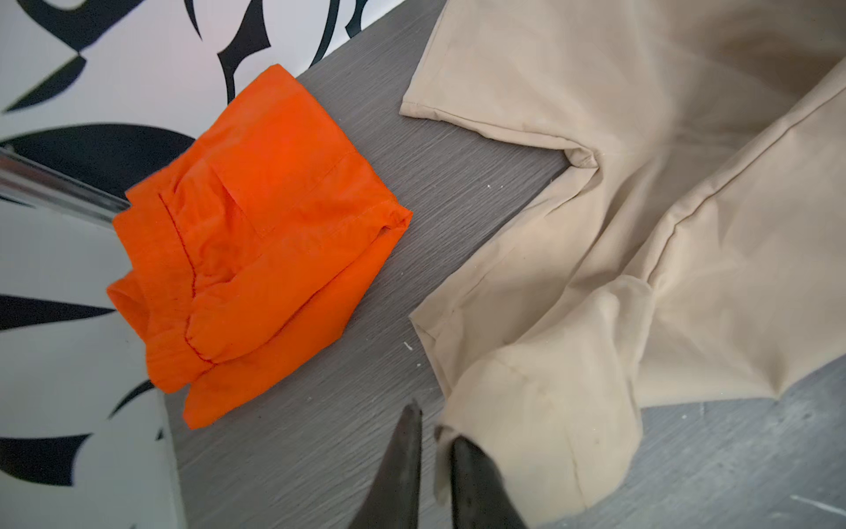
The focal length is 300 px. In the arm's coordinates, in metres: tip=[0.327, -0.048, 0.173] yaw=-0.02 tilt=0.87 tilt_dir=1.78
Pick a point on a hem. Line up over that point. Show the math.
Hem: pixel (457, 413)
Spot straight below the gripper: (480, 395)
Error right in the picture ~ 0.011 m, after correcting for the viewing angle (in raw pixels, the point is left of the landing spot)
Error up in the picture ~ 0.004 m
Picture right, in the arm's axes = (cos(yaw), sin(yaw)) = (cos(-0.02), sin(-0.02)) = (1.000, -0.020)
Picture up, in the arm's axes = (-sin(yaw), cos(yaw)) = (0.020, 1.000)
Move = error right * picture right + error up * picture up = 0.011 * (1.000, -0.020) + 0.004 * (0.020, 1.000) = (0.011, 0.004) m
Goal = tip + move = (0.327, -0.048) + (0.011, 0.004) = (0.338, -0.044) m
Length of the move = sqrt(0.011**2 + 0.004**2) = 0.012 m
Lined up before the move (within 0.02 m)? 0.012 < 0.02, so yes
